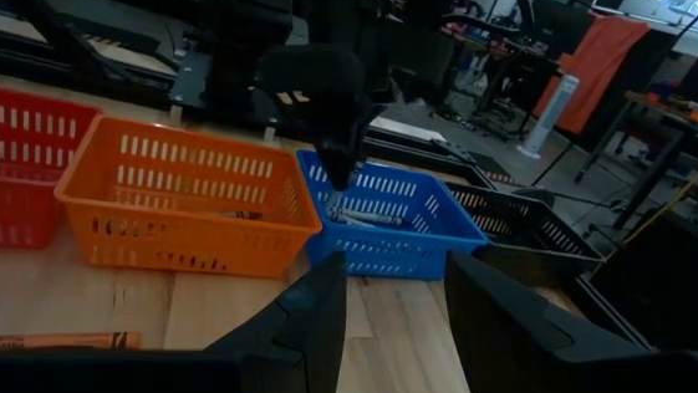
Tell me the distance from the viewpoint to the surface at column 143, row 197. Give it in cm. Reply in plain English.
The depth is 32.1 cm.
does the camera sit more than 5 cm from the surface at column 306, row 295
yes
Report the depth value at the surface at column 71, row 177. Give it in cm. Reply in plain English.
Approximately 22.6 cm.
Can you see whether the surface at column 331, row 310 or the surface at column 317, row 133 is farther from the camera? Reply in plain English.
I'd go with the surface at column 317, row 133.
